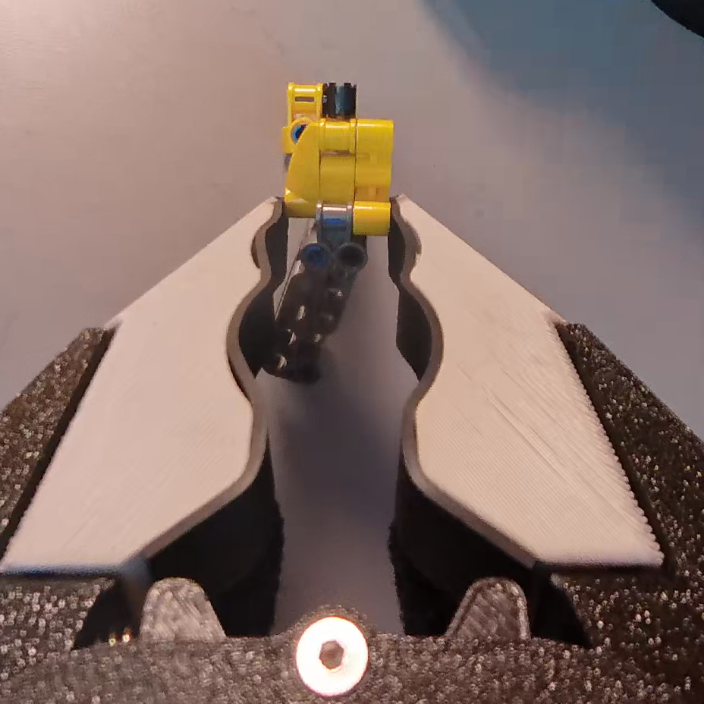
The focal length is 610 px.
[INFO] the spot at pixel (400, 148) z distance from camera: 205 millimeters
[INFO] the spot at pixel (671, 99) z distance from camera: 272 millimeters
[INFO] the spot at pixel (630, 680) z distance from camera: 56 millimeters
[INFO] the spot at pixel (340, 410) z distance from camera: 176 millimeters
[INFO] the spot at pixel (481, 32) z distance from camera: 235 millimeters
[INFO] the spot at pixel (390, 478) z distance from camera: 178 millimeters
